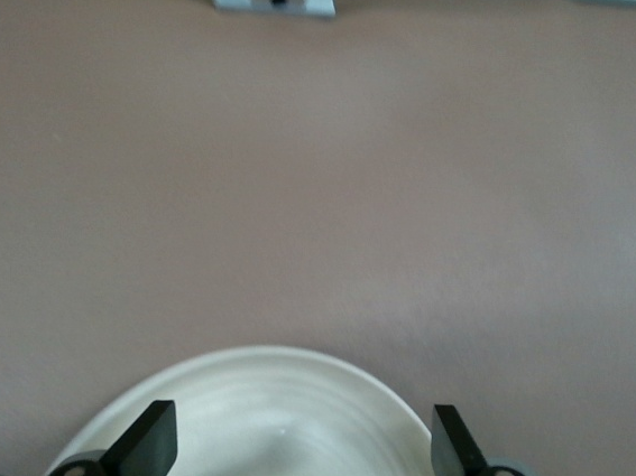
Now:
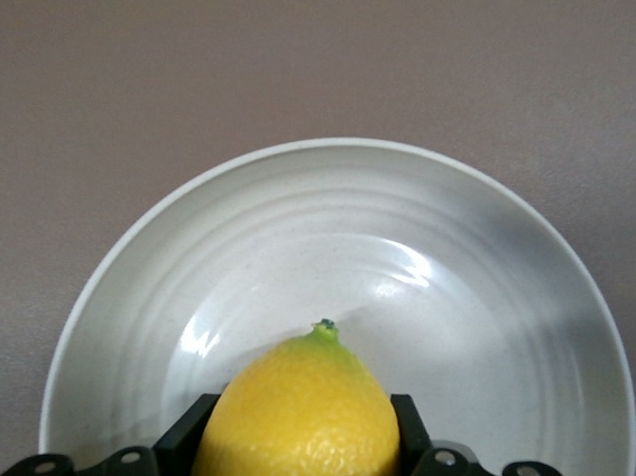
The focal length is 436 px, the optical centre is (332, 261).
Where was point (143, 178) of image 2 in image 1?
[123, 353]
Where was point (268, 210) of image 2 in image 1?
[223, 392]
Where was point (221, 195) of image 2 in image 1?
[190, 380]
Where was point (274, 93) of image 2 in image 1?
[237, 296]
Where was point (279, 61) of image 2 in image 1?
[245, 272]
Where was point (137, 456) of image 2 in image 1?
on the gripper
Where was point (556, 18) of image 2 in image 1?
[438, 263]
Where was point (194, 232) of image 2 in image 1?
hidden
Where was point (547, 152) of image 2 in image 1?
[427, 358]
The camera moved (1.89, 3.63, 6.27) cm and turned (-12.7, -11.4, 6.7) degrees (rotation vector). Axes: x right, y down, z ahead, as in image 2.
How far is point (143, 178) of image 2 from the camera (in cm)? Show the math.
Same point in image 1: (123, 353)
Lens distortion: small
Corrected for the turn = (123, 353) rotated by (12.7, 11.4, -6.7) degrees = (231, 269)
Shift in y = 269 - 178 = 91 px
Pixels from centre = 269 - 261 = 8 px
Depth = (focal length * move down - pixels from centre * move ahead) / shift = (436 * 3.63 - 8 * 6.27) / 91 = (1582.68 - 50.16) / 91 = 1532.52 / 91 = 16.8 cm
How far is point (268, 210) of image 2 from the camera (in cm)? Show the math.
Same point in image 1: (223, 392)
Lens distortion: small
Corrected for the turn = (223, 392) rotated by (12.7, 11.4, -6.7) degrees = (324, 296)
Shift in y = 296 - 210 = 86 px
Pixels from centre = 296 - 261 = 35 px
Depth = (focal length * move down - pixels from centre * move ahead) / shift = (436 * 3.63 - 35 * 6.27) / 86 = (1582.68 - 219.45) / 86 = 1363.23 / 86 = 15.9 cm
